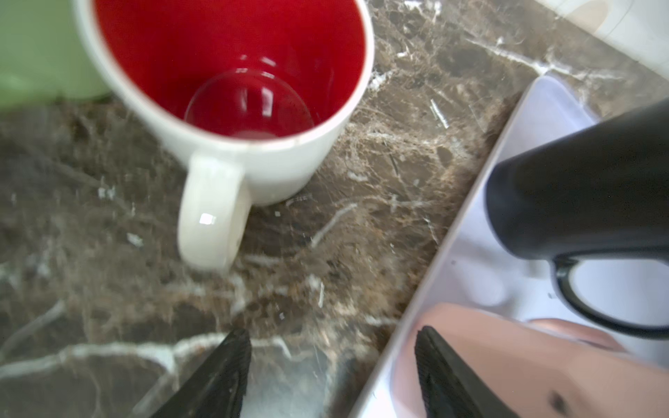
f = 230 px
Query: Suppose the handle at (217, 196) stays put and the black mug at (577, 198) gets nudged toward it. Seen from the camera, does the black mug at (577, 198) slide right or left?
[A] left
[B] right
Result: [A]
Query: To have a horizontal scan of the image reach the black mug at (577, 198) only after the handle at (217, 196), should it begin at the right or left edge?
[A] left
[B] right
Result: [A]
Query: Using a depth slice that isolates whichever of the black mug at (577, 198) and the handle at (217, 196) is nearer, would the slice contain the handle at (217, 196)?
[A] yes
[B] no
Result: [A]
